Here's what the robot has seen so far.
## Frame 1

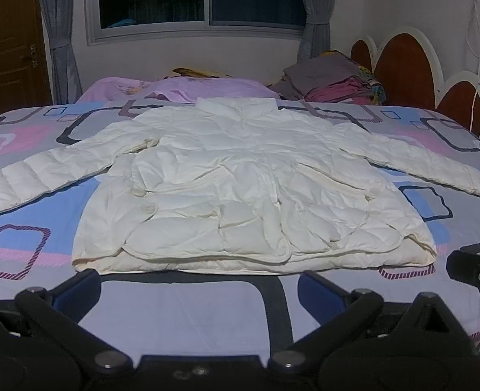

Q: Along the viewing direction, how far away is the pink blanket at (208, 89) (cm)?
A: I'd estimate 109.9 centimeters.
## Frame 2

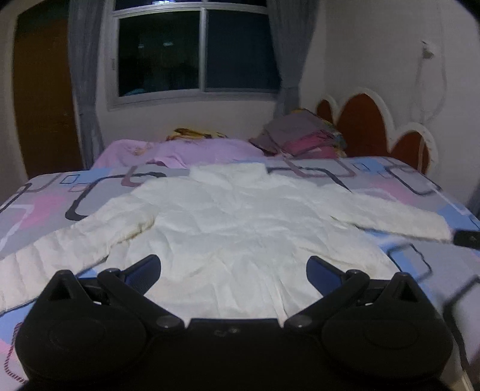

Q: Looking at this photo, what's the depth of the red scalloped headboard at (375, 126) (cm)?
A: Around 129.7 centimeters.
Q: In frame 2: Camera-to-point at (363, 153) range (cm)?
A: 145.7 centimeters, roughly.
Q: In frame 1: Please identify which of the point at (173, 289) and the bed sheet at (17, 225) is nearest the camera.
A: The point at (173, 289) is closest.
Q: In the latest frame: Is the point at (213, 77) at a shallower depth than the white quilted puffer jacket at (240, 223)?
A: no
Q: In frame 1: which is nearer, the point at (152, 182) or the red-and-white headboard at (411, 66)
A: I'd say the point at (152, 182).
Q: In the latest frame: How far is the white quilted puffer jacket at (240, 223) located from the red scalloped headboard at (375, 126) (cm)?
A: approx 142.5 centimeters
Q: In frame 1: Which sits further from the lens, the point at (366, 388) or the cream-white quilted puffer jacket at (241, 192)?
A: That's the cream-white quilted puffer jacket at (241, 192).
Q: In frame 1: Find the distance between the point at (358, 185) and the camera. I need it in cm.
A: It's about 51.5 centimeters away.
